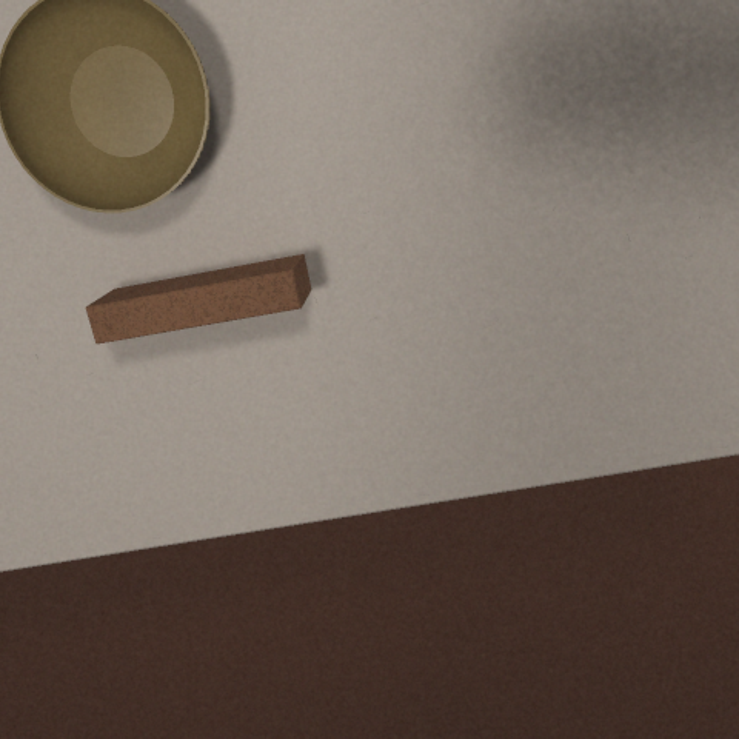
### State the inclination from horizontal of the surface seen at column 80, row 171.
42 deg

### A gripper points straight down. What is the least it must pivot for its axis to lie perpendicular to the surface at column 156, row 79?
1 deg

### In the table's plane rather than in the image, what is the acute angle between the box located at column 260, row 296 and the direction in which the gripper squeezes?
11 deg

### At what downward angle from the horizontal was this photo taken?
72 deg

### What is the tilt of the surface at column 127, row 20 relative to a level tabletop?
40 deg

